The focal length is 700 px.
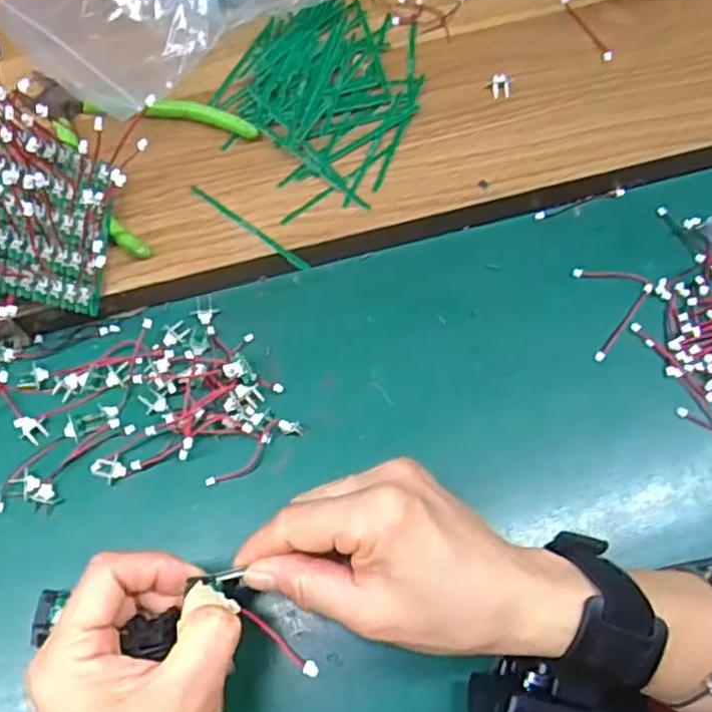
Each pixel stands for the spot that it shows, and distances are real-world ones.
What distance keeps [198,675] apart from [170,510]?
12.2 centimetres

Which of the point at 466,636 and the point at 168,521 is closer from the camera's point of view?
the point at 466,636

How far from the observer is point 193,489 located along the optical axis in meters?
0.365

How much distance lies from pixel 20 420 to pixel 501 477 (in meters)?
0.260

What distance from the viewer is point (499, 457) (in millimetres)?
378

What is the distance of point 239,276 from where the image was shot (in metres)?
0.394

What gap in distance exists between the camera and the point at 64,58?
0.434m

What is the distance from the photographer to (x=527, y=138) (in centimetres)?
41.7

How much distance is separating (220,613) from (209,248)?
8.01 inches

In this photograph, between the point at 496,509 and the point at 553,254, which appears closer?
the point at 496,509

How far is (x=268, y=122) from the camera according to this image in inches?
16.31

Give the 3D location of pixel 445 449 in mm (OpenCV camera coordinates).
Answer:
(49, 51, 382)

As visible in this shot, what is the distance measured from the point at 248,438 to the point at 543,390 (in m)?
0.164

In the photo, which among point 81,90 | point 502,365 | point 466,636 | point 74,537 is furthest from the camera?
point 81,90

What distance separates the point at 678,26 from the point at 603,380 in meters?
0.243

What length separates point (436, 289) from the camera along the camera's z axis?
0.411 metres

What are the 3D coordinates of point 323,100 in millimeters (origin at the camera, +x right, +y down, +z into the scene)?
(-20, -154, 421)

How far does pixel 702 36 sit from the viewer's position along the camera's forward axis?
0.447 m

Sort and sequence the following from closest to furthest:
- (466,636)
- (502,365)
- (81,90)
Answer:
(466,636) < (502,365) < (81,90)

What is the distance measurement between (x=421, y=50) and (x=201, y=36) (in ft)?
0.450

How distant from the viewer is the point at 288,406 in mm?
382

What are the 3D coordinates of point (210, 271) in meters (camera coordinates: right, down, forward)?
(-0.081, -0.047, 0.390)
